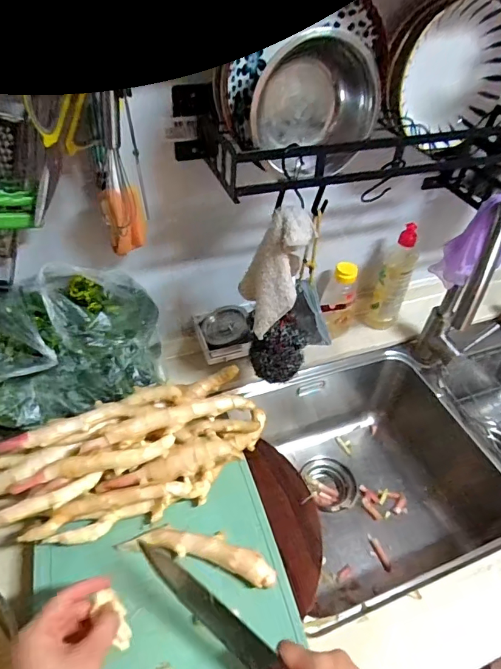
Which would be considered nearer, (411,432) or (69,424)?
(69,424)

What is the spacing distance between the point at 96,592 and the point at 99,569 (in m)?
0.10

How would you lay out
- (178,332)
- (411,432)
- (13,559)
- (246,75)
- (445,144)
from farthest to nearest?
(411,432)
(178,332)
(445,144)
(13,559)
(246,75)

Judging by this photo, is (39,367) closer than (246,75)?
No

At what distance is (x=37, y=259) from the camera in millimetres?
619

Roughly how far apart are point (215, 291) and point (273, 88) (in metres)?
0.38

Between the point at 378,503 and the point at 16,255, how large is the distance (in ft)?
2.41

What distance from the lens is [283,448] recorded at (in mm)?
954

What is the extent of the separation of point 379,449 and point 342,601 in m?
0.31

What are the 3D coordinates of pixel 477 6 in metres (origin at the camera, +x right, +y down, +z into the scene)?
(0.275, -0.397, 0.554)

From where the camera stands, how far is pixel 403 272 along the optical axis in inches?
33.63

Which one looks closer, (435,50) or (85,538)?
(85,538)

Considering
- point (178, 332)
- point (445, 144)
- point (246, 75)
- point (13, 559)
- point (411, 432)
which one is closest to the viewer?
point (246, 75)

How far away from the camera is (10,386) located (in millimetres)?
592

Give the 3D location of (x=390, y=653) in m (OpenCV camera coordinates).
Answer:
(0.163, 0.371, 0.530)

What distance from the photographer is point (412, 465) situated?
2.973ft

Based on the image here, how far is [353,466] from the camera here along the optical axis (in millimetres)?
931

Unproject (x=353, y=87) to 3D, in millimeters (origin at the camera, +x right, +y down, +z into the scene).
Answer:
(115, -276, 510)

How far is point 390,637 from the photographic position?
1.769 ft

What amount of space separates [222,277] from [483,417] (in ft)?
2.01

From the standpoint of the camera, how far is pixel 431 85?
60.2cm

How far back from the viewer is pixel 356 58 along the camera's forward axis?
484 mm

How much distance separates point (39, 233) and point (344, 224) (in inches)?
19.00
